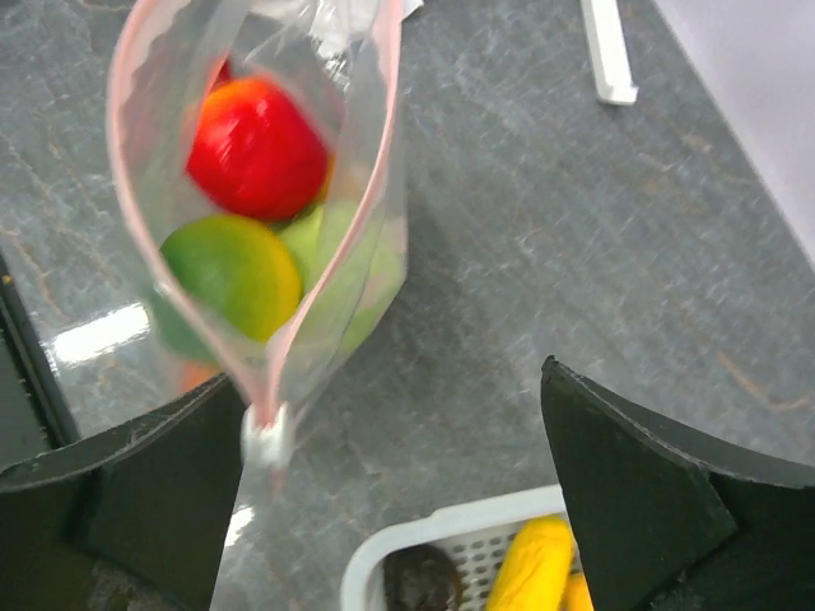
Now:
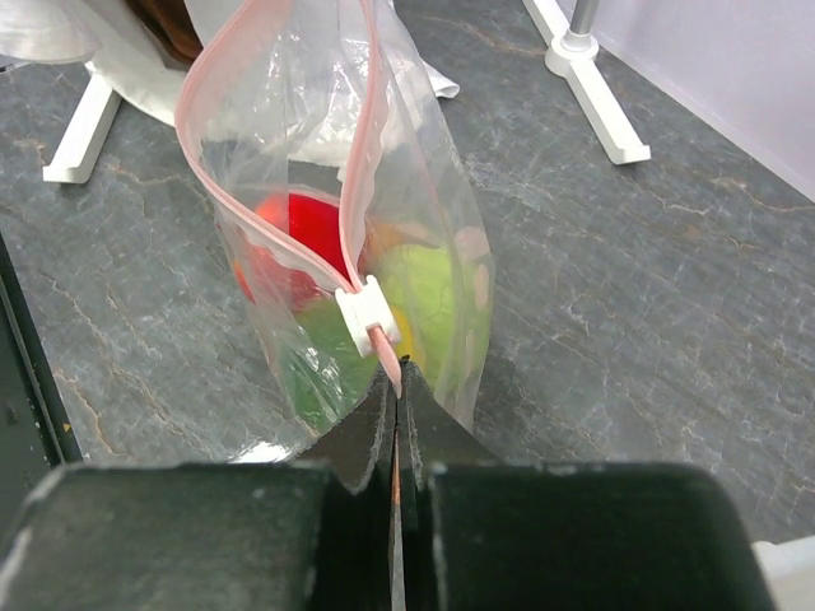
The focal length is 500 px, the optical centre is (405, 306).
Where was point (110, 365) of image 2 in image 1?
[55, 223]
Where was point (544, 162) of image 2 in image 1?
[533, 80]
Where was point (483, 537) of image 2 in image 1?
on the gripper
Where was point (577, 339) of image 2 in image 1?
[522, 271]
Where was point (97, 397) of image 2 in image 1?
[43, 255]
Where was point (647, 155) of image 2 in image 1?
[632, 98]
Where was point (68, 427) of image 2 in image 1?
[8, 279]
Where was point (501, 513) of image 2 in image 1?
on the gripper
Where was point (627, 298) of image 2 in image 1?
[575, 240]
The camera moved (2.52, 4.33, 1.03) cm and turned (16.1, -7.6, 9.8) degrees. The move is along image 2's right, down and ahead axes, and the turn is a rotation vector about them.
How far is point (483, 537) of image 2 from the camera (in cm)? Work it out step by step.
Same point in image 1: it moves with the camera, so can't triangulate
Depth ≈ 3.1 cm
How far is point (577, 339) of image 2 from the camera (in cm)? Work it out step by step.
Same point in image 1: (522, 271)
Lens distortion: small
Without the rotation = (522, 271) rotated by (-16.1, 7.6, -9.8) degrees = (601, 387)
Disparity in y = 387 - 339 = 48 px
Pixels from centre = 387 - 306 = 81 px
Depth = (focal length · move down - pixels from centre · move ahead) / disparity = (500 · 4.33 - 81 · 1.03) / 48 = (2165 - 83.43) / 48 = 2081.57 / 48 = 43.4 cm
